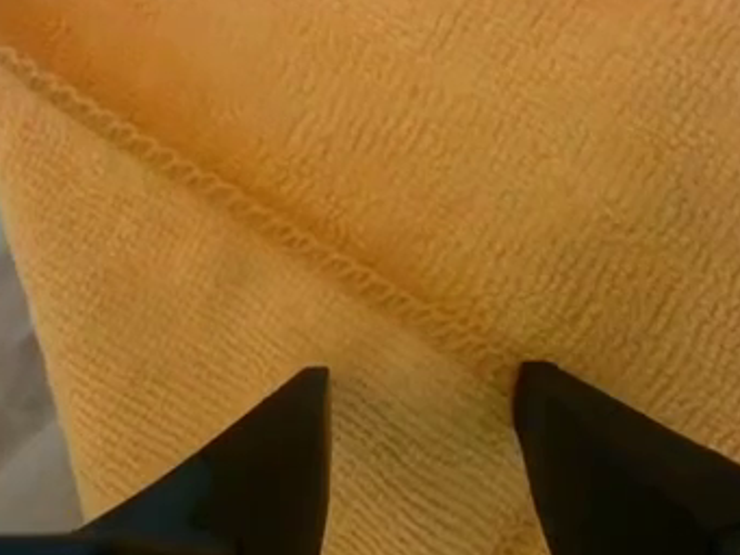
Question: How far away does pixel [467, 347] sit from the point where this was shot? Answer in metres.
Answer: 0.111 m

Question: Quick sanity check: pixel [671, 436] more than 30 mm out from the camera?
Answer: Yes

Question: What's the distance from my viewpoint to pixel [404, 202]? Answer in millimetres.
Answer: 111 mm

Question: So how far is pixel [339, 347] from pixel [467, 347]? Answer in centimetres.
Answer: 2.1 cm

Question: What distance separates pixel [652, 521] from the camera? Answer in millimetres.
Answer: 67 mm

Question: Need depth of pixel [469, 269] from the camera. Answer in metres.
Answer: 0.109 m

